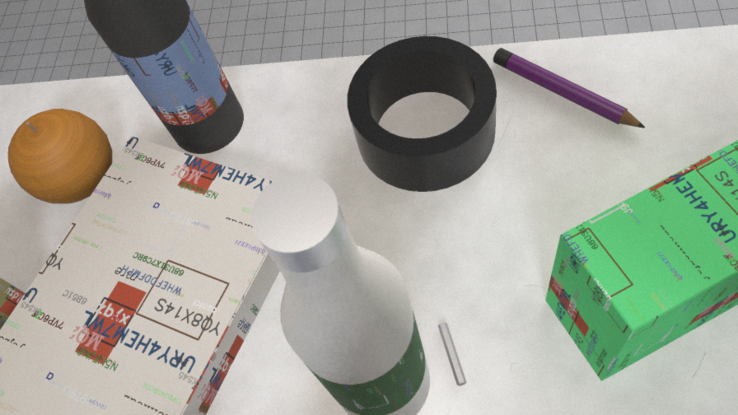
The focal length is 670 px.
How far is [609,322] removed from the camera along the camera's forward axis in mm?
346

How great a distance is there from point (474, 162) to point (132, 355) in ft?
0.86

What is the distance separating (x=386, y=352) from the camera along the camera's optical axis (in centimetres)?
29.4

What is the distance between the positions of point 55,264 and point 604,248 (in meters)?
0.36

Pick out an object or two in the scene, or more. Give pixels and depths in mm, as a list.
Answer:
- bottle [341,301]: 263 mm
- marker [565,88]: 499 mm

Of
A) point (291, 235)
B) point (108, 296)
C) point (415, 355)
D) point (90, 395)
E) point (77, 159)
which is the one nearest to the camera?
point (291, 235)

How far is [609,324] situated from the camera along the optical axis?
0.35 m

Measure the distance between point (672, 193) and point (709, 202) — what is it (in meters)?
0.02

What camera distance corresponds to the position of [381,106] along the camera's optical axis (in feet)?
1.70

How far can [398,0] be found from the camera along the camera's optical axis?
1.73 m

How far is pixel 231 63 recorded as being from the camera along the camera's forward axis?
171.0 centimetres

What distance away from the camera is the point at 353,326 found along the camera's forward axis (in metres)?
0.28

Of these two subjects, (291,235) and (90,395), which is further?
(90,395)

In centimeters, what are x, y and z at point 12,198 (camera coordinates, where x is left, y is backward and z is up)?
(28.7, -54.2, 0.8)

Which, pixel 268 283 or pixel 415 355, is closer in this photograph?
pixel 415 355

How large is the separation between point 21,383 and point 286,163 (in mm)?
233

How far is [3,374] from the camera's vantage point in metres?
0.43

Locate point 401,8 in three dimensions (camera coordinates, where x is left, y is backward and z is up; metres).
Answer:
(-0.083, -1.712, 0.507)
